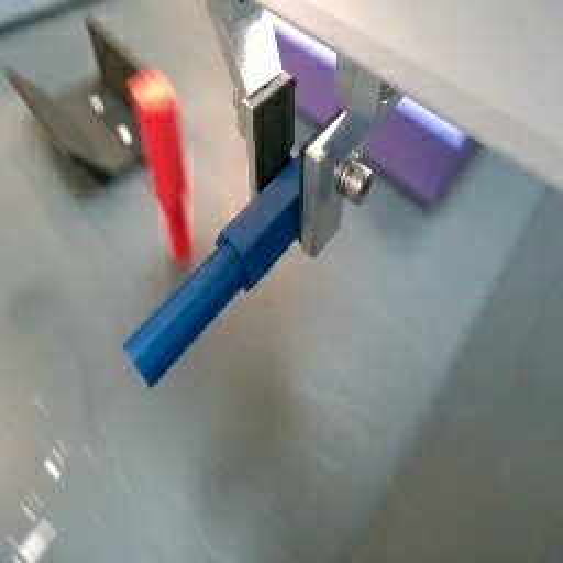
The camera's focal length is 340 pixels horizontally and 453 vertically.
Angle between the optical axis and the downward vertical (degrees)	37 deg
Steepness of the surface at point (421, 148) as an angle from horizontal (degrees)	89 deg
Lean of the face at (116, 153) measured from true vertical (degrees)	88 deg
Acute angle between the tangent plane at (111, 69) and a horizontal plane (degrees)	88 deg
